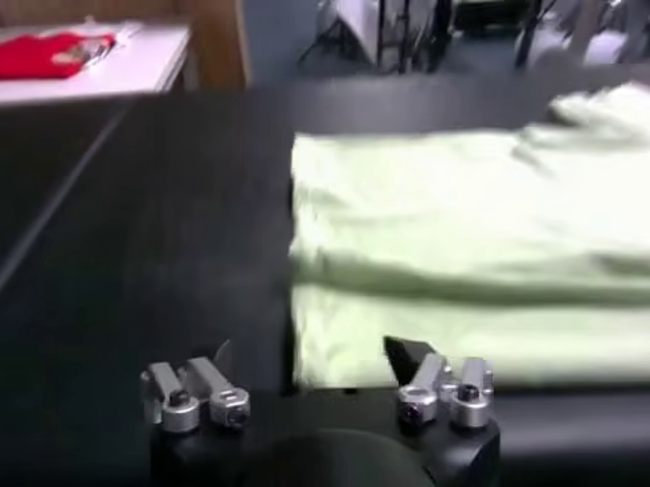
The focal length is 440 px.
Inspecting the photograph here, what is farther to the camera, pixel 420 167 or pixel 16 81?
pixel 16 81

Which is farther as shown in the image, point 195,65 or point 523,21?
point 523,21

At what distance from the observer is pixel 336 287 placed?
32.5 centimetres

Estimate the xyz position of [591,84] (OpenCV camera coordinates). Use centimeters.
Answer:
(37.3, -22.4, 63.6)

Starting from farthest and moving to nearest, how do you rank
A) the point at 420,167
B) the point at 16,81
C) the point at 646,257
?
the point at 16,81 > the point at 420,167 > the point at 646,257

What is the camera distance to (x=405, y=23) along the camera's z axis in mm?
2284

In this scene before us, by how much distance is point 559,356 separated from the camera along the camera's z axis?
0.28 m

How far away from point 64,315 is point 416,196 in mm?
317

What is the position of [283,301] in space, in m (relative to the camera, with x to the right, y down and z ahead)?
(-0.031, 0.043, 0.322)

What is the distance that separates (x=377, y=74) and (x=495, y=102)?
261.4 cm

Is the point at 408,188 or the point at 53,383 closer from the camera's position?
the point at 53,383

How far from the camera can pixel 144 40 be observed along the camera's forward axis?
0.93m

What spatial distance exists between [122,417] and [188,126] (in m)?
0.41

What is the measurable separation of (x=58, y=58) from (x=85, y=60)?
1.84 inches

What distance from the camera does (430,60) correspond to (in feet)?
7.55

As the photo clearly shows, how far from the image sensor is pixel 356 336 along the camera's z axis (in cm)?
29.3

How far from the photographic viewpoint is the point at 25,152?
51.8 centimetres

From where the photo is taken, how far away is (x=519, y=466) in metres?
0.24

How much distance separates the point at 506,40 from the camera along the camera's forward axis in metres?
3.56

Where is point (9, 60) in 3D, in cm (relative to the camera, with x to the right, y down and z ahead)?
(-58.9, -34.3, 76.6)

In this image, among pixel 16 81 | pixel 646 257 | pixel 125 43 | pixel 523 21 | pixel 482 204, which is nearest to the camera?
pixel 646 257

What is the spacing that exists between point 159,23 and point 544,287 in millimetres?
1098

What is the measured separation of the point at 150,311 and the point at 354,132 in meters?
0.33
